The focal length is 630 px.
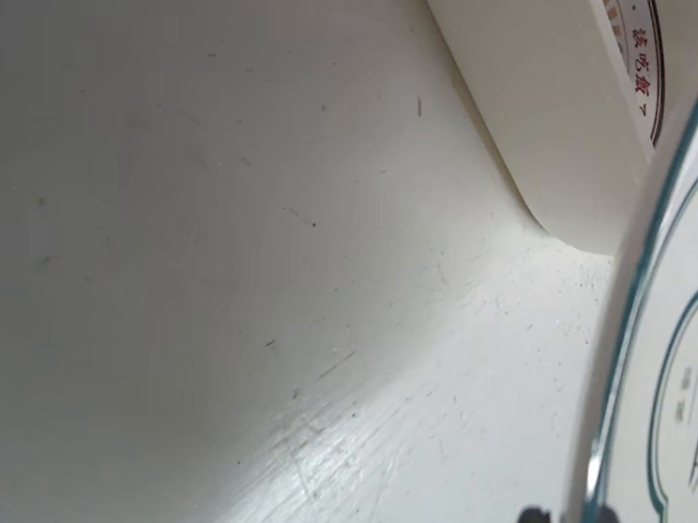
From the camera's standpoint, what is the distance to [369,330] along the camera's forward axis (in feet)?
0.83

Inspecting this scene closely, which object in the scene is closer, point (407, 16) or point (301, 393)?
point (301, 393)

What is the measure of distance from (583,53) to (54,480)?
0.19 metres

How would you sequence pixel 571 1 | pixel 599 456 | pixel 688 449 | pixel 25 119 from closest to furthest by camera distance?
pixel 599 456
pixel 688 449
pixel 25 119
pixel 571 1

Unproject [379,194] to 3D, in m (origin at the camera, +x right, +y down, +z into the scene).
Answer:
(0.013, -0.025, 0.260)

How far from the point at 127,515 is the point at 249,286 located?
0.06m

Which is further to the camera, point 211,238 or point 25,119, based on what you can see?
point 211,238

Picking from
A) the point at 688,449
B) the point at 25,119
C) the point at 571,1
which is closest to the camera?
the point at 688,449

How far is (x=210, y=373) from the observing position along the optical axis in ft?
0.71

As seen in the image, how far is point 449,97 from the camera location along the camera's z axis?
0.955 feet

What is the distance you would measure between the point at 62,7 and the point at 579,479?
0.563 feet

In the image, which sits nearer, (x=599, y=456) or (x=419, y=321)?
(x=599, y=456)

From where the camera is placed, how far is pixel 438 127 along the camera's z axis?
0.28 metres

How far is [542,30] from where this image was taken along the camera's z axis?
230 millimetres

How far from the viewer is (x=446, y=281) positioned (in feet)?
0.94

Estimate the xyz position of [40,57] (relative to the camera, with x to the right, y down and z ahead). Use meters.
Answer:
(-0.072, -0.049, 0.186)

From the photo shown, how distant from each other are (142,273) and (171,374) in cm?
2.8

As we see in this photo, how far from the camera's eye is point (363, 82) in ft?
0.84

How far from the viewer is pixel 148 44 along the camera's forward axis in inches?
8.03

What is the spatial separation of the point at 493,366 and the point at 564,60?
14.2 centimetres

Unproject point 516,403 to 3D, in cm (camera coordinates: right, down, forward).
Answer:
(8.2, 6.6, 31.5)

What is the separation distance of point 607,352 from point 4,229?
150 millimetres

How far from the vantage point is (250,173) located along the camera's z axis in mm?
224
